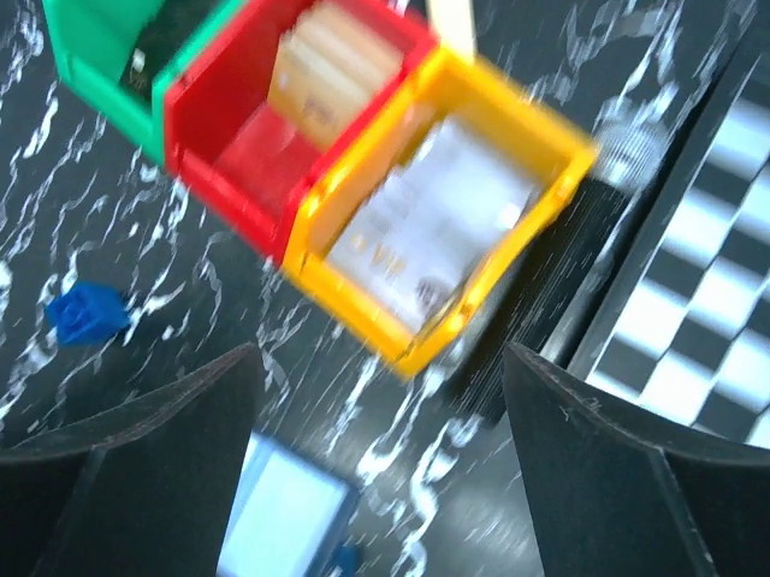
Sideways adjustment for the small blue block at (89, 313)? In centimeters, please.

Something like 21.4 cm to the left.

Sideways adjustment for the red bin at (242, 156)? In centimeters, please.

Something like 11.4 cm to the left.

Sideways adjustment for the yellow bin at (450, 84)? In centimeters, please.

Something like 4.3 cm to the right.

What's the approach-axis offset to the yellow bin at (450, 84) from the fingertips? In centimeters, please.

That'd be 22.1 cm.

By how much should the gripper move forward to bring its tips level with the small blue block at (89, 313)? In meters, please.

About 0.127 m, forward only.

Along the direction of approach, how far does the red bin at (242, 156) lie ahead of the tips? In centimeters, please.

24.6 cm from the fingertips.

